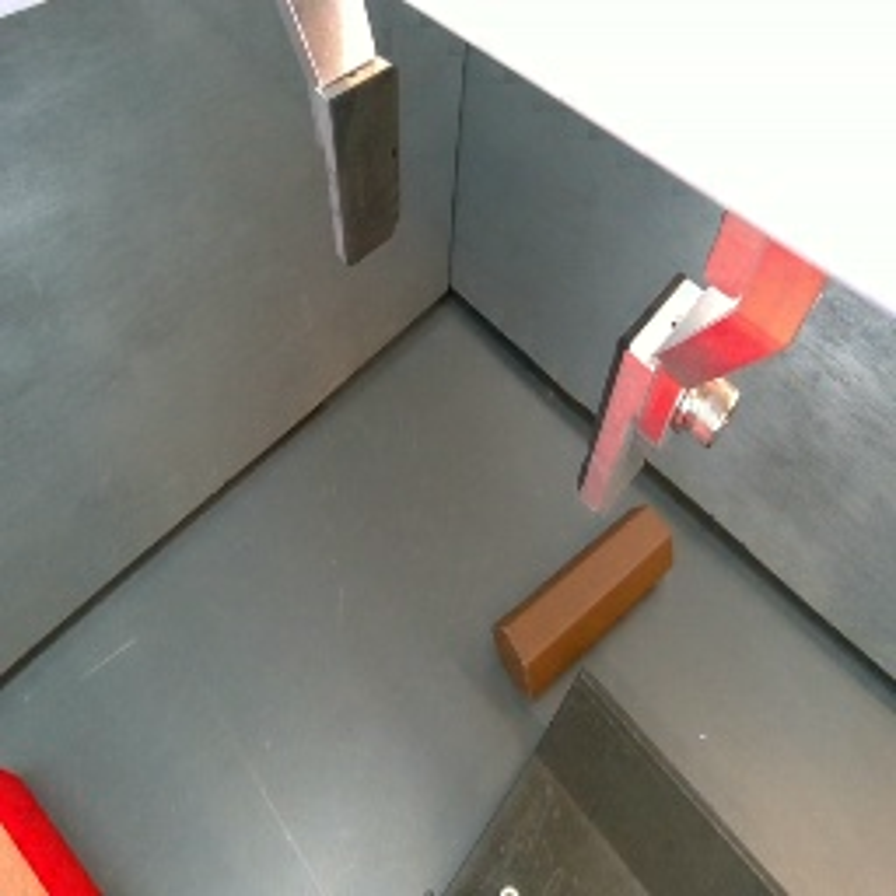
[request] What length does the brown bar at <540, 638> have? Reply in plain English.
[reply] Along its longest axis, the brown bar at <540, 638> measures 102 mm.
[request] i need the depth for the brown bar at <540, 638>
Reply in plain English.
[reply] The range from the camera to the brown bar at <540, 638> is 264 mm.
